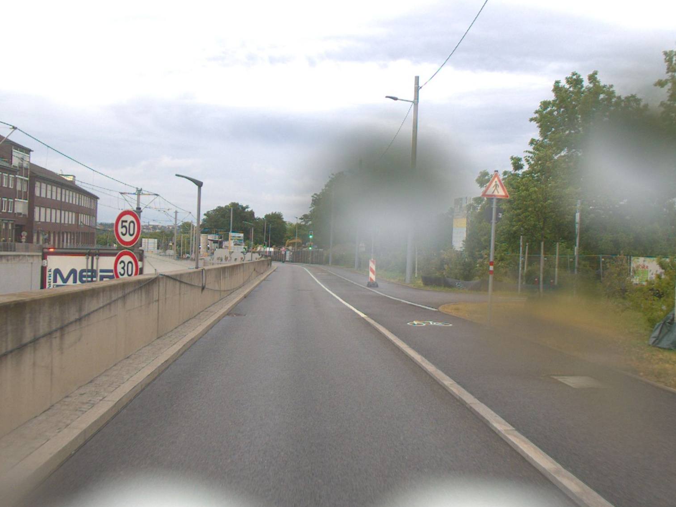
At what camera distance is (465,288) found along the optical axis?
32.5m

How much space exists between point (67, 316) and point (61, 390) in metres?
0.65

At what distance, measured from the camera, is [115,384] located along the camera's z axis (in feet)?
24.9

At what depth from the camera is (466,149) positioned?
15471mm

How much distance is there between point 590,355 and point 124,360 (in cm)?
680

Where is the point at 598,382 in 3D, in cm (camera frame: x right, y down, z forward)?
(313, 148, 880)

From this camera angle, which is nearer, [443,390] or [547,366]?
[443,390]

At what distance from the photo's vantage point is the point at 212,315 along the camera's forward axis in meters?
16.4

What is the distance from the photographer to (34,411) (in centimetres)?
591

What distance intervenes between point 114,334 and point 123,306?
1.77 feet

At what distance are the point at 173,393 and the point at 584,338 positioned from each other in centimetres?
819

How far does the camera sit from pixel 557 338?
13.3 metres

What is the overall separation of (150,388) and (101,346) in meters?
0.71

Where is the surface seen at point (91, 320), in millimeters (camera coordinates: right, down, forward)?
(-2615, 674, 7613)

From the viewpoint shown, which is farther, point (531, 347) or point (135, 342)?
point (531, 347)

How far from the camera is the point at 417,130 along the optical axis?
40563mm

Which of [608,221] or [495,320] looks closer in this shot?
[495,320]

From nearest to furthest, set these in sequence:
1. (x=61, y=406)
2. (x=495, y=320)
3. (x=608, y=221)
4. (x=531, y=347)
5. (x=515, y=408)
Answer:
(x=61, y=406)
(x=515, y=408)
(x=531, y=347)
(x=495, y=320)
(x=608, y=221)

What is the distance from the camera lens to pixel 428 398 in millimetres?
7917

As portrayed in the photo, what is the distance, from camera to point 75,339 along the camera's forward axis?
6.97 meters

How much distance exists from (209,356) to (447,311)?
10424mm

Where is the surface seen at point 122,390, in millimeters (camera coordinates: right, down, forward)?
(-2237, 1348, 7434)

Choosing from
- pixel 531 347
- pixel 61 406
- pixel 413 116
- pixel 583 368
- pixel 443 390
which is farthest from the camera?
pixel 413 116
